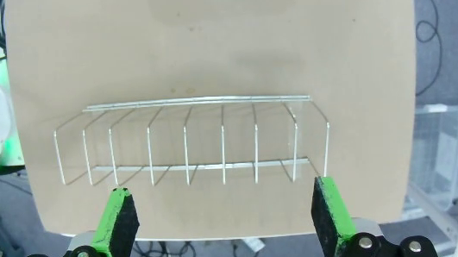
(1) To pick up the rack at (257, 133), how wide is it across? (in mm) Digits only.
Solution: 116
